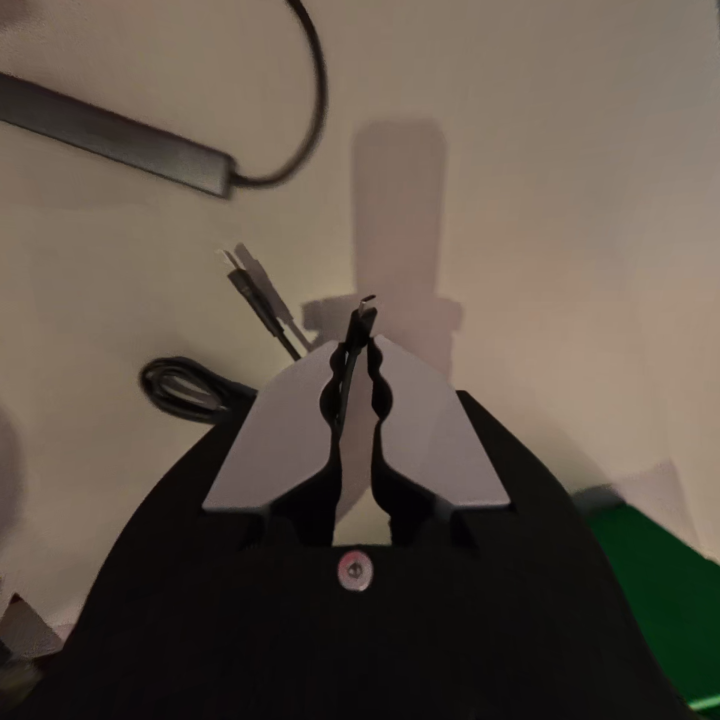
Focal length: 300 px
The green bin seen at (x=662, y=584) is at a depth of 6.5 in.
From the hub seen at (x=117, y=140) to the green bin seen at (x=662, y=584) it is 14.8 in.
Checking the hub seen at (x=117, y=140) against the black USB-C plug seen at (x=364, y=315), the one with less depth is the black USB-C plug.
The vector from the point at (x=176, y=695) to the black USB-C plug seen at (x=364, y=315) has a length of 4.3 in.
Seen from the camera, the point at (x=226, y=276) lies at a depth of 7.2 in.
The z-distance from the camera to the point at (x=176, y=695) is 1.5 in.
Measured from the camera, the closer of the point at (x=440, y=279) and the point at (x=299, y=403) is the point at (x=299, y=403).
